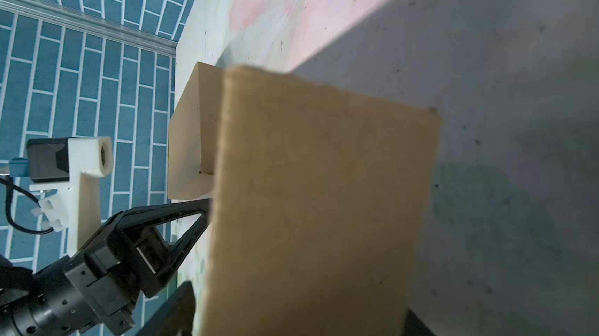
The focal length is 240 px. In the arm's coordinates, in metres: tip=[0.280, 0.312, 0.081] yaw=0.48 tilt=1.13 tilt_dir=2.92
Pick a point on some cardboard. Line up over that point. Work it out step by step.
Cardboard: pixel (190, 133)
Going straight down, the gripper lands at: (379, 265)
Offset right in the picture ≈ -0.248 m
Offset up in the picture ≈ 0.117 m
Picture right, in the arm's axes = (cos(yaw), sin(yaw)) = (cos(0.48), sin(0.48)) = (0.887, 0.462)
Picture up, in the arm's axes = (-sin(yaw), cos(yaw)) = (-0.462, 0.887)
Move = offset right × picture right + offset up × picture up = -0.248 × (0.887, 0.462) + 0.117 × (-0.462, 0.887) = (-0.274, -0.011) m
Target = tip + move = (0.280, 0.312) + (-0.274, -0.011) = (0.006, 0.301) m
Distance to move = √((-0.274)² + (-0.011)²) = 0.274 m
Lined up already (within 0.02 m)? 0.274 ≥ 0.02, so no
